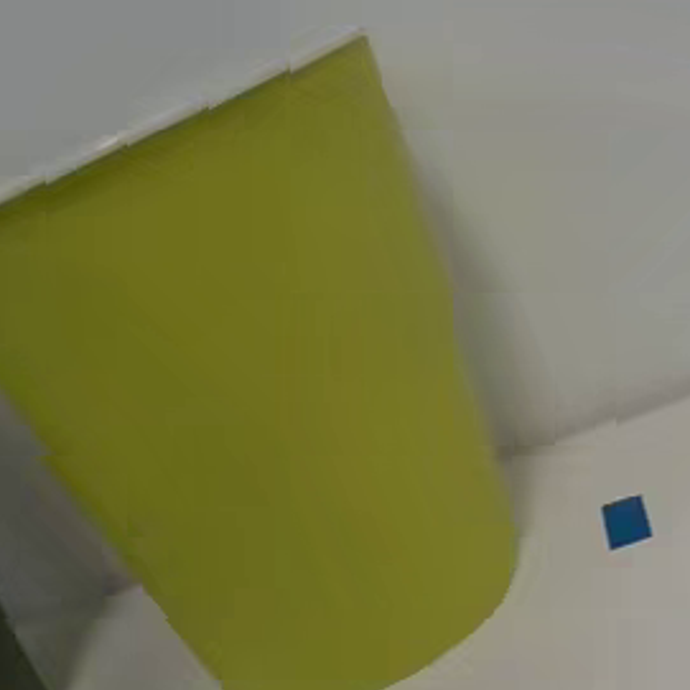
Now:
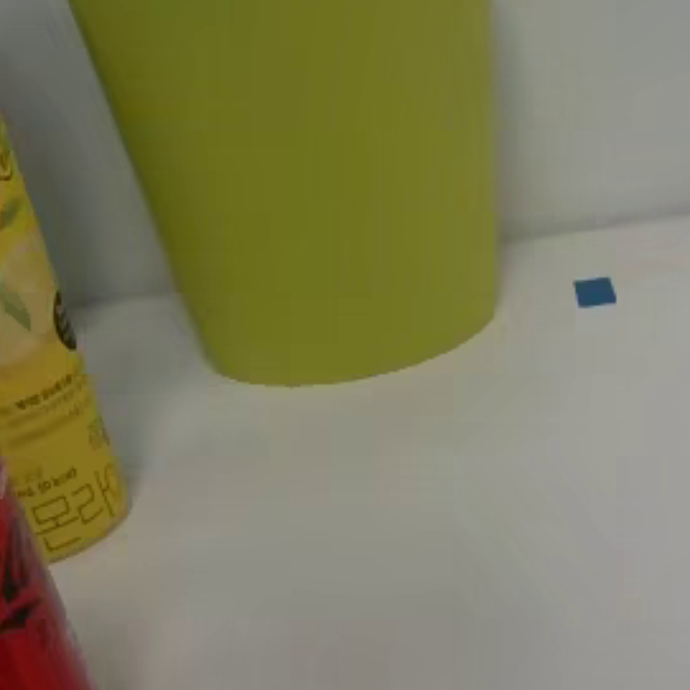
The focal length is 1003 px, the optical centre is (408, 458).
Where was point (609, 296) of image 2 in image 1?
[641, 526]
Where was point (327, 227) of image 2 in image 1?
[293, 552]
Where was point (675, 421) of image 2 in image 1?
out of view
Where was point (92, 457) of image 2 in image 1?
out of view
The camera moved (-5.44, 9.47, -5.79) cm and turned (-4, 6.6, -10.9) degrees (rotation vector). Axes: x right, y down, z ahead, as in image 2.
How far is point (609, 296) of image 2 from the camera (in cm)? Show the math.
Same point in image 1: (641, 526)
Lens distortion: small
Without the rotation = (641, 526) rotated by (4, -6.6, 10.9) degrees = (512, 487)
Parallax in y = 487 - 296 = 191 px
Pixels from centre = 487 - 458 = 29 px
Depth = (focal length * move down - pixels from centre * move ahead) / parallax = (1003 * 9.47 - 29 * (-5.79)) / 191 = (9498.41 - (-167.91)) / 191 = 9666.32 / 191 = 50.6 cm
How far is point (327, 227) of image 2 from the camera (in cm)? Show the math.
Same point in image 1: (293, 552)
Lens distortion: small
Without the rotation = (293, 552) rotated by (4, -6.6, 10.9) degrees = (166, 448)
Parallax in y = 448 - 227 = 221 px
Pixels from centre = 448 - 458 = -10 px
Depth = (focal length * move down - pixels from centre * move ahead) / parallax = (1003 * 9.47 - (-10) * (-5.79)) / 221 = (9498.41 - 57.9) / 221 = 9440.51 / 221 = 42.7 cm
